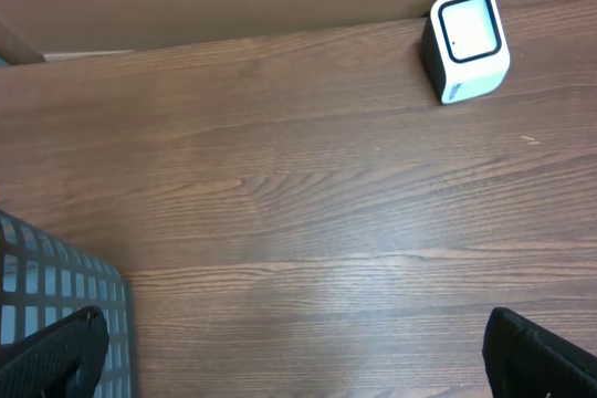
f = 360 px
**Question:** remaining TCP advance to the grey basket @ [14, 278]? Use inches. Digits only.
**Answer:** 5.7

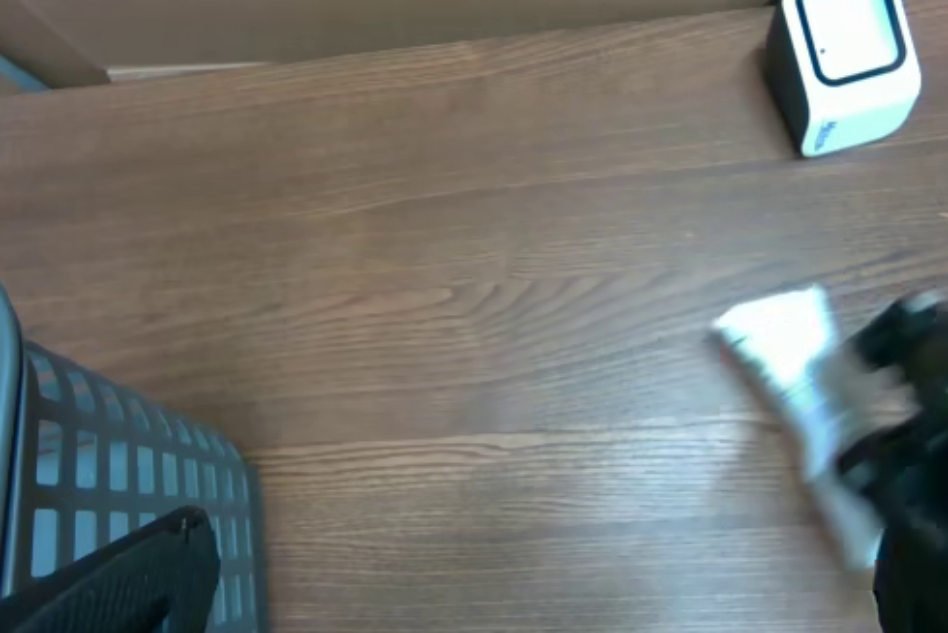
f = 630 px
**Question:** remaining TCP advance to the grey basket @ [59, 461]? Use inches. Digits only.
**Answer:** 5.7

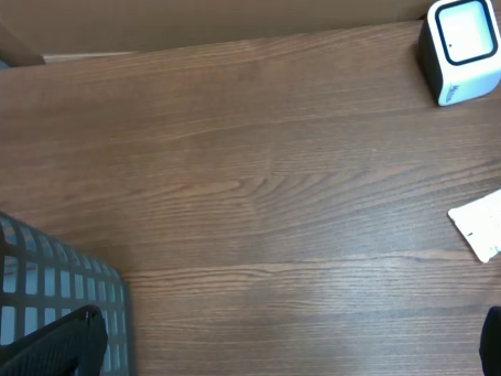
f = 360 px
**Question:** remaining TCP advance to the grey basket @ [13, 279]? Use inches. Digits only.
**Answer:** 5.6

